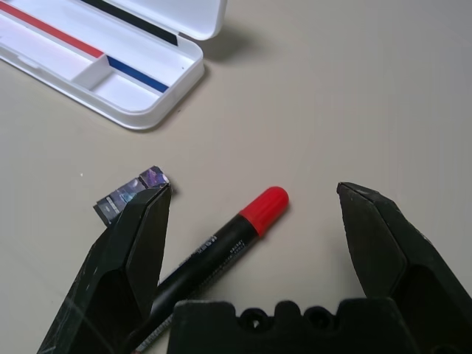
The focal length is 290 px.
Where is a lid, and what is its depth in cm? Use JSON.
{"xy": [197, 18], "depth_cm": 21.9}
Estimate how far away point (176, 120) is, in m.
0.21
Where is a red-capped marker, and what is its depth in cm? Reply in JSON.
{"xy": [245, 228], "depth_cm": 16.2}
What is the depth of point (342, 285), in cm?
16.0
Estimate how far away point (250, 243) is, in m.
0.16
